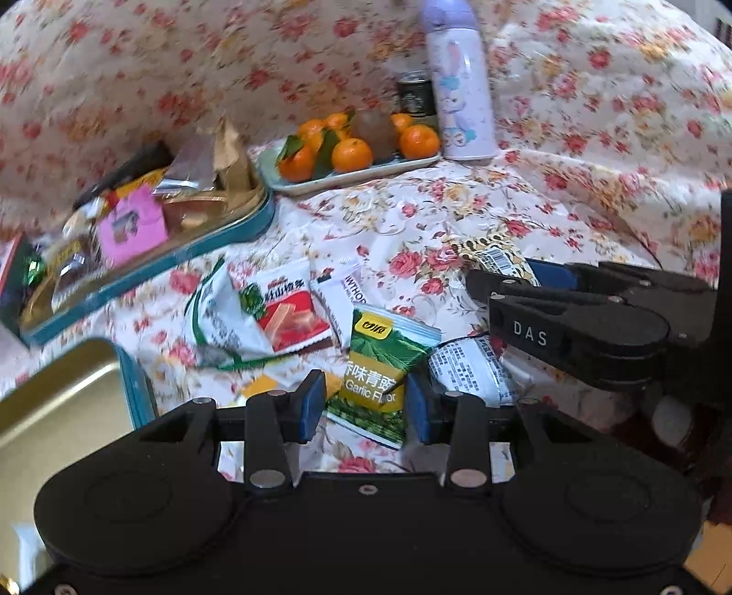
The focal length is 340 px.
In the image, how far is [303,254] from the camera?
25.3 cm

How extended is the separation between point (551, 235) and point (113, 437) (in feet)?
1.20

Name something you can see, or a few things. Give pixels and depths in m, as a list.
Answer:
- white packet (341, 293): 0.217 m
- purple bottle (462, 92): 0.298 m
- silver-white packet (471, 373): 0.160 m
- dark can (414, 96): 0.348 m
- open teal tin (133, 389): 0.158 m
- red packet (288, 314): 0.211 m

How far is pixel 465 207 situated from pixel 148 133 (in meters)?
0.37

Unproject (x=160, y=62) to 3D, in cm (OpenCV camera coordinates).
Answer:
(-21.8, -24.5, 24.0)

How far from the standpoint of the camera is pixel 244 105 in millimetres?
338

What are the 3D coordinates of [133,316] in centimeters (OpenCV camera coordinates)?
(-19.4, 1.5, 23.1)

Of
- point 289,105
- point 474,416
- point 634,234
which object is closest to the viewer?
point 474,416

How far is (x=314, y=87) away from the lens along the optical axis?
1.149 feet

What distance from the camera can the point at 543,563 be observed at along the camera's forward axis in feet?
0.12

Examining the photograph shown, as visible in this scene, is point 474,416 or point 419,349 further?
point 419,349

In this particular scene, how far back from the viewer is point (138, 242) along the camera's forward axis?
24.3 centimetres

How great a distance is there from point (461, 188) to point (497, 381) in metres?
0.19

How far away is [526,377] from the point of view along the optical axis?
18.2 centimetres

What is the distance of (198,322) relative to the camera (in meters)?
0.17

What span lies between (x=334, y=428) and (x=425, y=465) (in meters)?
0.05

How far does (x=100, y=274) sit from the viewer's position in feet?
0.73

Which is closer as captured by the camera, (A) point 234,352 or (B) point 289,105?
(A) point 234,352
